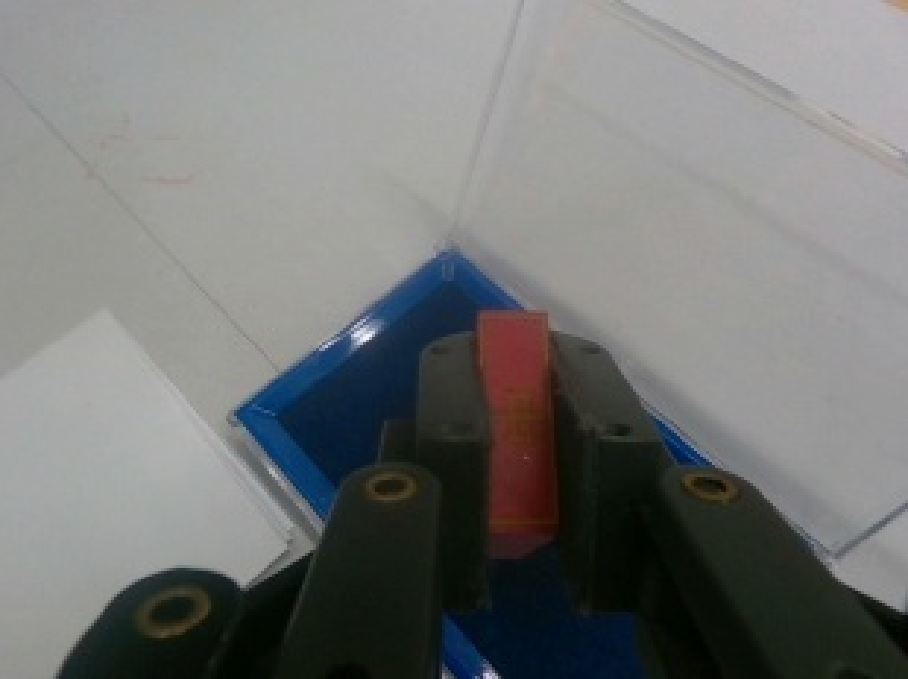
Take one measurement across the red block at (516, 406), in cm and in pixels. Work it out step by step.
Real span ≈ 3.8 cm
Edge pixels: (512, 313), (523, 553)
Span in pixels = √((523 − 512)² + (553 − 313)²) = 240 px
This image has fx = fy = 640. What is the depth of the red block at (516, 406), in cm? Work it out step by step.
Depth = focal length × real span ÷ span in pixels = 640 × 3.8 ÷ 240 = 10.1 cm
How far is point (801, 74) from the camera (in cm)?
26.0
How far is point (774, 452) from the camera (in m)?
0.18
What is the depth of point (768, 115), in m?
0.25
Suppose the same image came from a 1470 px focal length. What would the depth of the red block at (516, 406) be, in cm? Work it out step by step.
Depth = focal length × real span ÷ span in pixels = 1470 × 3.8 ÷ 240 = 23.3 cm
